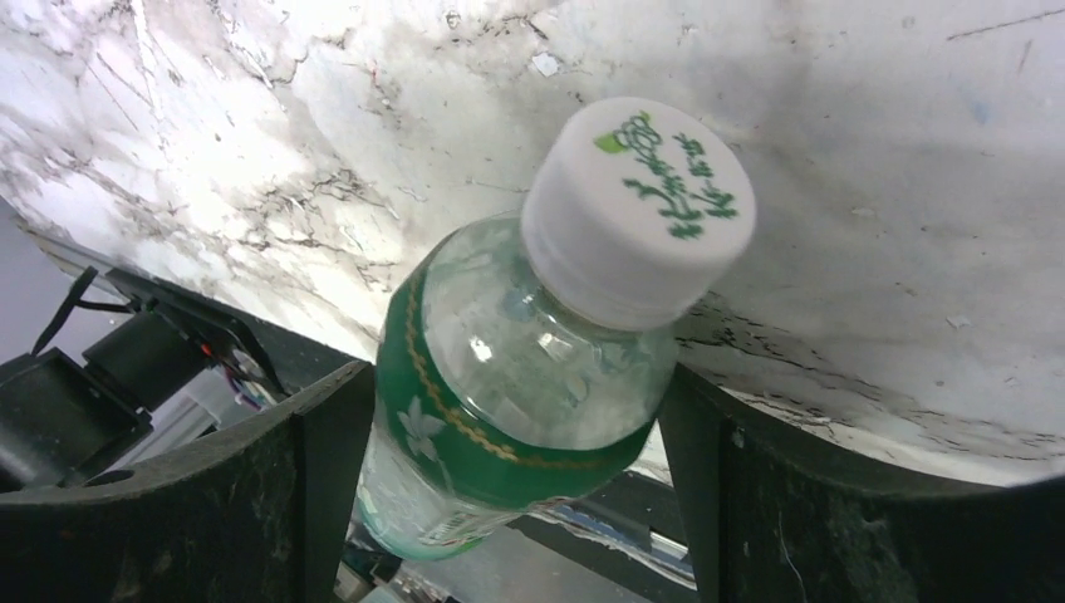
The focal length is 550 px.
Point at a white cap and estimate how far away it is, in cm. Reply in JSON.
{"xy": [637, 212], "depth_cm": 8.1}
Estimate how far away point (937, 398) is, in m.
0.114
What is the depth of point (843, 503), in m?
0.062
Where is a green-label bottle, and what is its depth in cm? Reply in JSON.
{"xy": [526, 354], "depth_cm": 10.3}
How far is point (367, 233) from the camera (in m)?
0.193
